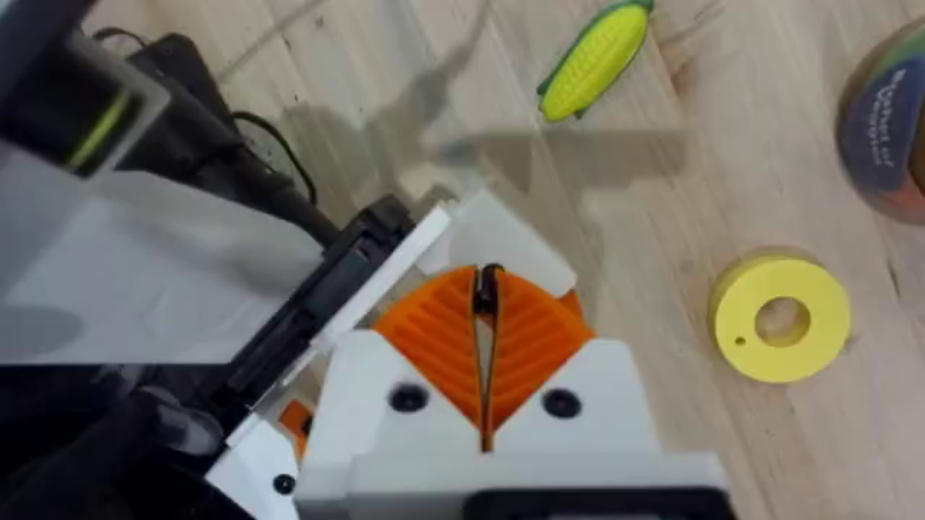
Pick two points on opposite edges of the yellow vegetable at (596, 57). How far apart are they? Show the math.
Physical size ≈ 3.3 cm
Opposite edges: (576, 40), (617, 75)
Apparent size = √((617 − 576)² + (75 − 40)²) = 54 px
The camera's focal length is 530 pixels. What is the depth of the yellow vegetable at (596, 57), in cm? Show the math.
Distance = focal length × physical size / apparent size = 530 × 3.3 / 54 = 32.4 cm
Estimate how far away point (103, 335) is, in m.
0.146
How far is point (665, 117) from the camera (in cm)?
35.6
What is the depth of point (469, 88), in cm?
36.4
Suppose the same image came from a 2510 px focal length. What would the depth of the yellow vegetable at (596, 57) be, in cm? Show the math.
Distance = focal length × physical size / apparent size = 2510 × 3.3 / 54 = 153.4 cm
